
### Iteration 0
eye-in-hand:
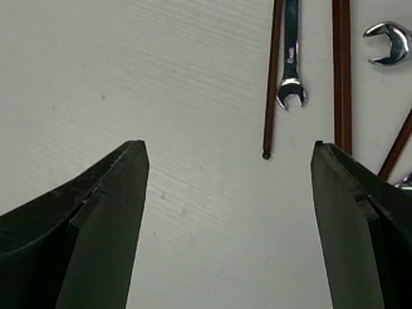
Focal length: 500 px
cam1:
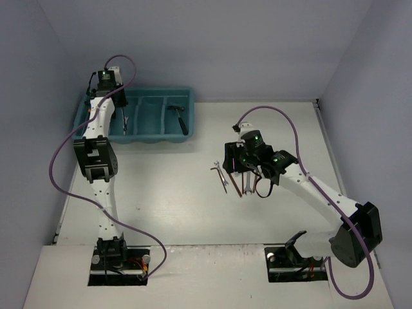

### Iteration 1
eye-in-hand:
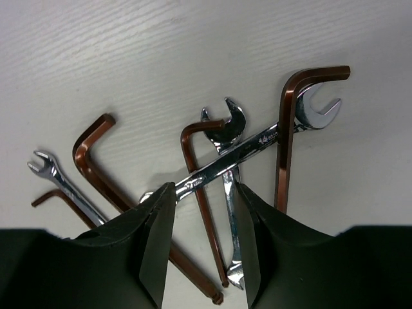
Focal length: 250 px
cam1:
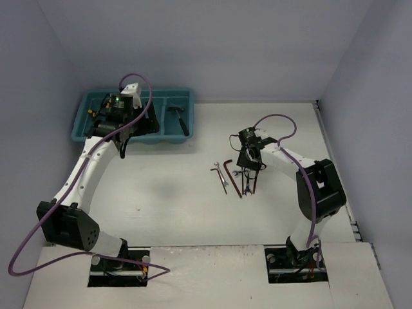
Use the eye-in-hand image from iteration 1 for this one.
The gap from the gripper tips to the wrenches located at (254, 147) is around 4.4 cm.
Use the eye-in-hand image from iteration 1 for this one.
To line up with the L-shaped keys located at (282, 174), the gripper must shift right.
